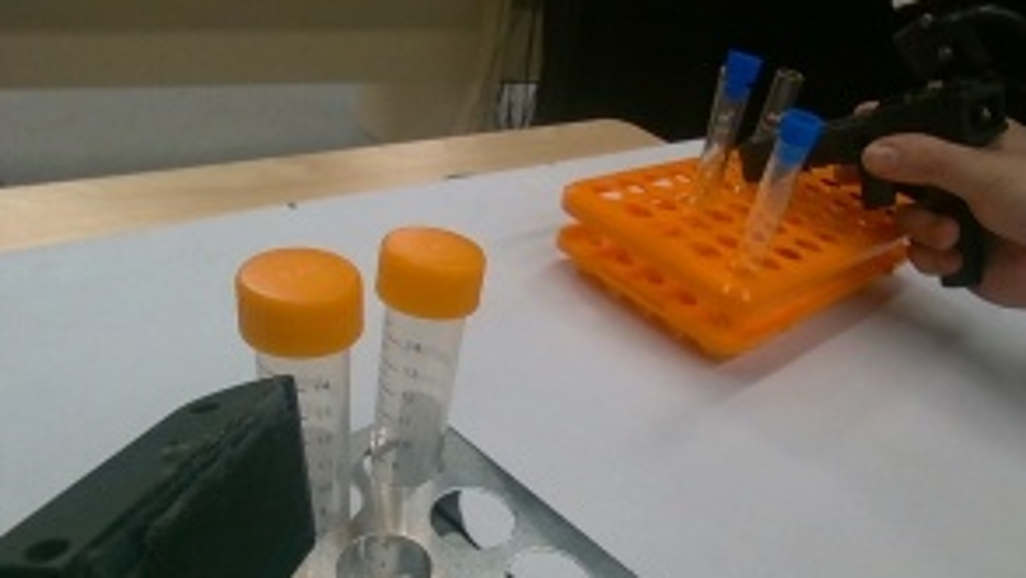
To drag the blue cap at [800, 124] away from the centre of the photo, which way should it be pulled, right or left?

right

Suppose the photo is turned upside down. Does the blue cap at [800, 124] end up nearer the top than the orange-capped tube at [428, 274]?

no

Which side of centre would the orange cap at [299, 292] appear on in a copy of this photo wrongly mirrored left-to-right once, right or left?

right

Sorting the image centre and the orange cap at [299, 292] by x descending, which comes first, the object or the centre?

the centre

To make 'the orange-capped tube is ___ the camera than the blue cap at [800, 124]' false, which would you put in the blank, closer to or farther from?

farther from

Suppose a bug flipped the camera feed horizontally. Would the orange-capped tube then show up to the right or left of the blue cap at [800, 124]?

right

